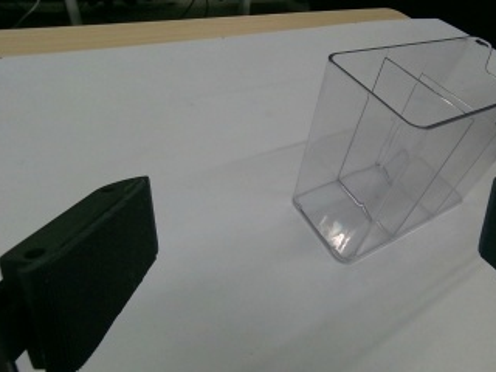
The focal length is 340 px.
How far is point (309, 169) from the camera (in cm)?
19.9
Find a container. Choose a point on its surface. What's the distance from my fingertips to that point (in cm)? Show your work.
Where the fingertips would meet: at (326, 192), depth ≈ 11.2 cm
Container: at (408, 163), depth ≈ 14.1 cm
Ahead = object depth − fingertip depth = 14.1 − 11.2 = 2.9 cm
Right of the fingertips ≈ 3.7 cm
Down from the fingertips ≈ -1.2 cm
Straight-line distance = √(ahead² + right² + down²) = √(2.9² + 3.7² + (-1.2)²) = 4.9 cm
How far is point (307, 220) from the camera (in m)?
0.217
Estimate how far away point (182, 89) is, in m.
0.291
